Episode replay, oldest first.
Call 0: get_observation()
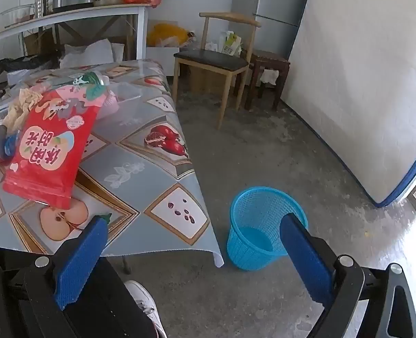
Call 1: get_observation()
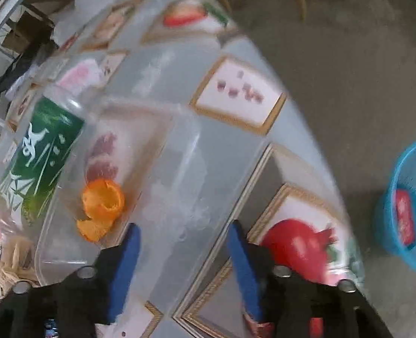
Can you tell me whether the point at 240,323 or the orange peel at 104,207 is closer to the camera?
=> The point at 240,323, it seems.
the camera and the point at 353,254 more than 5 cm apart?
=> Yep.
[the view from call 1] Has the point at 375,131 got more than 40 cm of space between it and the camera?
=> Yep.
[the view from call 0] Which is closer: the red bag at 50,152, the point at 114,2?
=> The red bag at 50,152, it seems.
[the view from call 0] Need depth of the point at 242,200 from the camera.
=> It's about 66.3 cm away.
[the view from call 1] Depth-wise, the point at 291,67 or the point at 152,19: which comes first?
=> The point at 152,19, by the look of it.
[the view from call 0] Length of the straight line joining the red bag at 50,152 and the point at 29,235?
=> Estimated: 12.0 cm.
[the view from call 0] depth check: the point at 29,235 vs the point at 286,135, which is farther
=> That's the point at 286,135.
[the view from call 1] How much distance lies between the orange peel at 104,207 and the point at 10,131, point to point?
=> Looks like 47.0 cm.
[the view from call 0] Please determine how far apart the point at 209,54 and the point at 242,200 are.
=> Around 101.3 cm, point to point.
